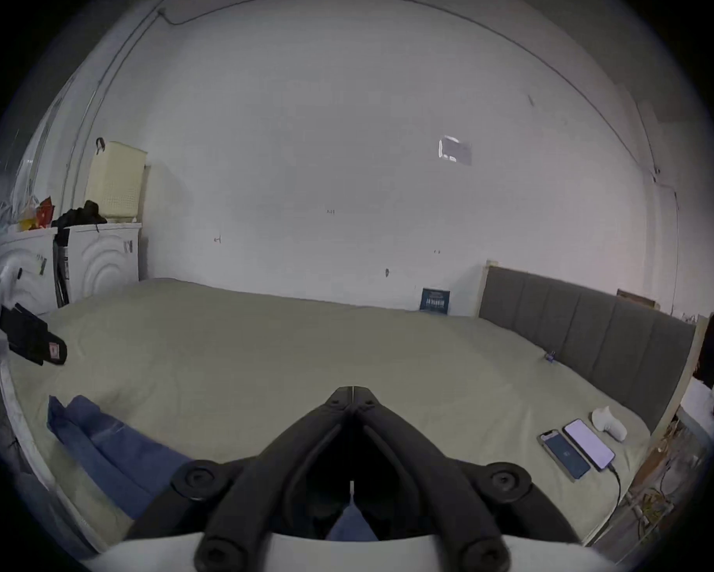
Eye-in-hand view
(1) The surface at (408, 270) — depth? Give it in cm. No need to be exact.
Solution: Maybe 118 cm.
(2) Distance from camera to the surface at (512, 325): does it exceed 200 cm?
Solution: No.
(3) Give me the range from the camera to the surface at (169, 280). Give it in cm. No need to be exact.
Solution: It's 104 cm away.
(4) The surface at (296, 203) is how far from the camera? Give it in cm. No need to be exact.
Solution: 108 cm or so.
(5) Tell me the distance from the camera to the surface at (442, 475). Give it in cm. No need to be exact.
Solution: 4 cm.
